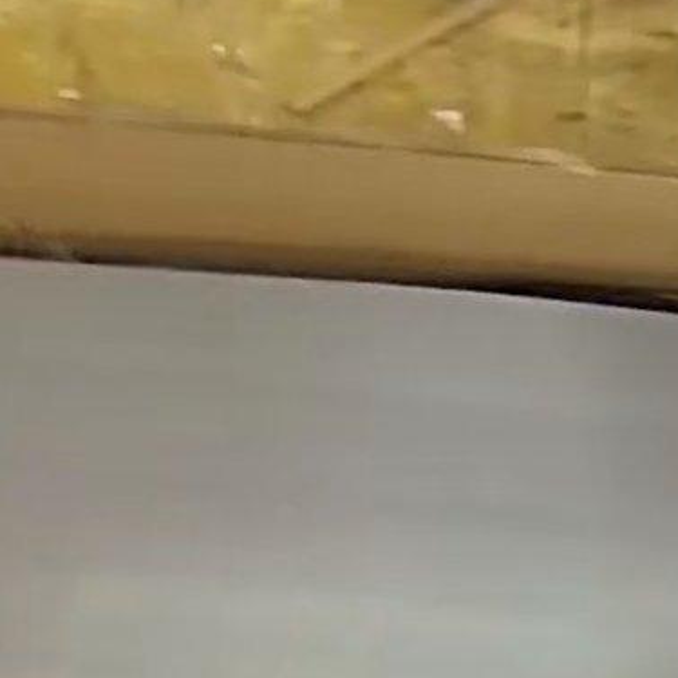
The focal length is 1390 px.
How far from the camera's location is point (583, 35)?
2.266ft

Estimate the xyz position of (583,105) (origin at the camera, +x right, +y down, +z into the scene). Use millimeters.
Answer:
(118, -113, 686)

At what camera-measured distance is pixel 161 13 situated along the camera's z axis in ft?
2.236

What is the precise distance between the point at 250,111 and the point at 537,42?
0.146m

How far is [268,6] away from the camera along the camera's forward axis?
68.4 cm

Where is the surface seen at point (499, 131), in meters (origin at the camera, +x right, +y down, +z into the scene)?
(0.078, -0.101, 0.686)

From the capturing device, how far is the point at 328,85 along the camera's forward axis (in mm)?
671

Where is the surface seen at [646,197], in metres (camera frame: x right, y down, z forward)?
(0.125, -0.058, 0.580)

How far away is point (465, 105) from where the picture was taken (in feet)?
2.231

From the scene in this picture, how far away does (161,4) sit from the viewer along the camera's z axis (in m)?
0.682

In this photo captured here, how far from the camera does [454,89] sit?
26.51 inches

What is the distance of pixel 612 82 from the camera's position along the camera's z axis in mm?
689

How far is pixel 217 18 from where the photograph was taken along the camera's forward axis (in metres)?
0.682
